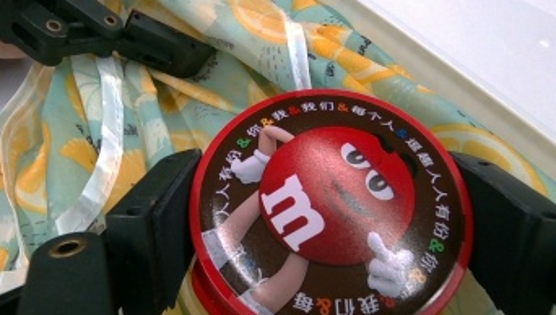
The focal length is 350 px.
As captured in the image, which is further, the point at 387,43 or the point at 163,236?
the point at 387,43

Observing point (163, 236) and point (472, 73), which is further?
point (472, 73)

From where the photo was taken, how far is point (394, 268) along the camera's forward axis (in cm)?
7.1

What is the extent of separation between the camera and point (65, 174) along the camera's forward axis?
0.420ft

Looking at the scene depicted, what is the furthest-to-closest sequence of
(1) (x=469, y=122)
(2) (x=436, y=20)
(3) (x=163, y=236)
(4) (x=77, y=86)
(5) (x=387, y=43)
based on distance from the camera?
(2) (x=436, y=20)
(5) (x=387, y=43)
(4) (x=77, y=86)
(1) (x=469, y=122)
(3) (x=163, y=236)

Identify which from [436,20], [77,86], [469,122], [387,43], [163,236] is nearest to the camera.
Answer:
[163,236]

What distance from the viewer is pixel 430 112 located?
0.117m

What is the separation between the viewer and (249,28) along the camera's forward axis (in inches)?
5.47

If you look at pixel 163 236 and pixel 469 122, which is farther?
pixel 469 122

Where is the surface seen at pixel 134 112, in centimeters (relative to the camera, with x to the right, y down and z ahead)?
(-5.5, -1.7, 13.8)

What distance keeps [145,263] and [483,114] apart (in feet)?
0.468

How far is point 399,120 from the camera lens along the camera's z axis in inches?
3.42

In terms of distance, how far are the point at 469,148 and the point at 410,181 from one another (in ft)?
0.146

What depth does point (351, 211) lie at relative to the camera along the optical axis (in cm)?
7.7

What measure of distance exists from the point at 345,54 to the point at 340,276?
0.090 meters

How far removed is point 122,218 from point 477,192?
75 millimetres

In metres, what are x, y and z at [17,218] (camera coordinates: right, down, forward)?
(-0.094, 0.022, 0.129)

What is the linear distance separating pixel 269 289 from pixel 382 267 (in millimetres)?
23

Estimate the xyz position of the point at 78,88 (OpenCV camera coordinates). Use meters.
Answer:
(-0.080, -0.028, 0.144)

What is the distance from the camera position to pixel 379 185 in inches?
3.13

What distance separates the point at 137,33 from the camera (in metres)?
0.149

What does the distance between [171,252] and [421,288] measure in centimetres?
5.1

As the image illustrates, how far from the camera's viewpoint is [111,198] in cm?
11.5
